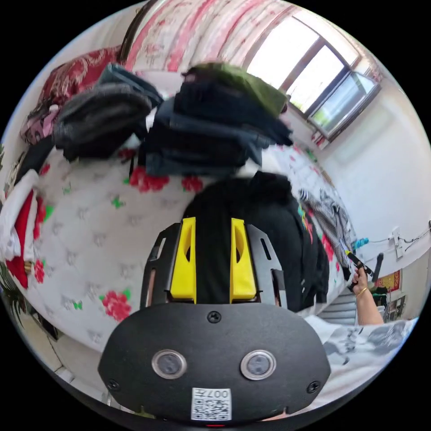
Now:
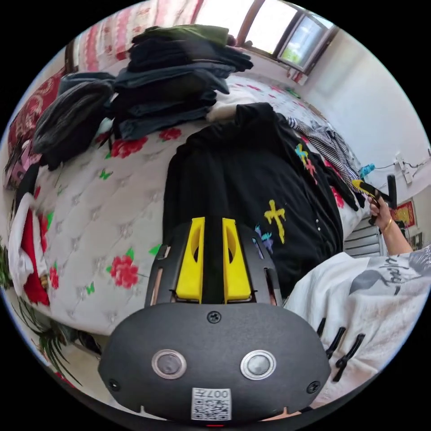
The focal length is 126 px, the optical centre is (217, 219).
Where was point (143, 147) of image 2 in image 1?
[163, 189]
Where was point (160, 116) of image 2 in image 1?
[188, 163]
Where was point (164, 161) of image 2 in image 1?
[179, 215]
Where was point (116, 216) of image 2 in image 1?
[120, 253]
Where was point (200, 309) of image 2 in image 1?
on the gripper
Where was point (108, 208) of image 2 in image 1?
[114, 242]
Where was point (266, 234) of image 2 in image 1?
hidden
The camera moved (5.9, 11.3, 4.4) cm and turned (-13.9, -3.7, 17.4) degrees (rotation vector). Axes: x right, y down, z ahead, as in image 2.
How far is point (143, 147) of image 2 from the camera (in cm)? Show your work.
Match in image 1: (163, 189)
Lens distortion: too large to triangulate
Depth by eye ≈ 38.1 cm
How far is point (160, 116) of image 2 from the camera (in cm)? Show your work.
Match in image 1: (188, 163)
Lens distortion: too large to triangulate
Depth by eye ≈ 36.6 cm
